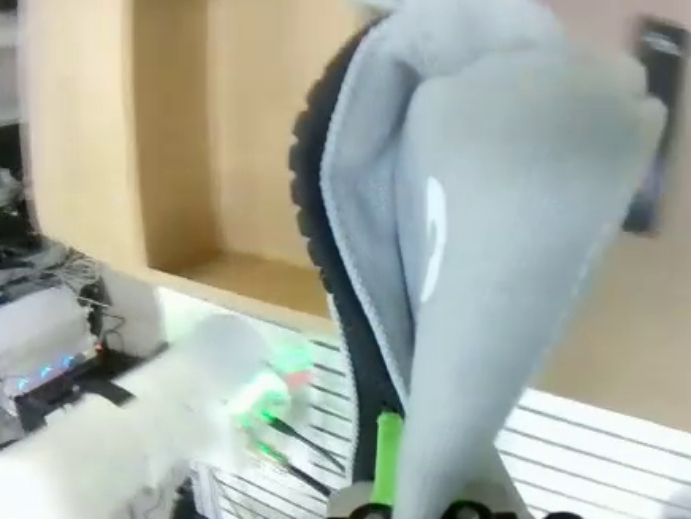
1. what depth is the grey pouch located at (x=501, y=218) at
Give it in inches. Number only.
3.0
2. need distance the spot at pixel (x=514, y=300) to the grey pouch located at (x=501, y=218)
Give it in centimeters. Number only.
1.2
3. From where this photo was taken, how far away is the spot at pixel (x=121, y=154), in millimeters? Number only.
395
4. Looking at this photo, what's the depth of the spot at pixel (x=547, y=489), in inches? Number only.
21.1
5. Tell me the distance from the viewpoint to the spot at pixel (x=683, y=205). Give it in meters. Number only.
0.291
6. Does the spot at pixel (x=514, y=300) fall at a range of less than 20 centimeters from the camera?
Yes
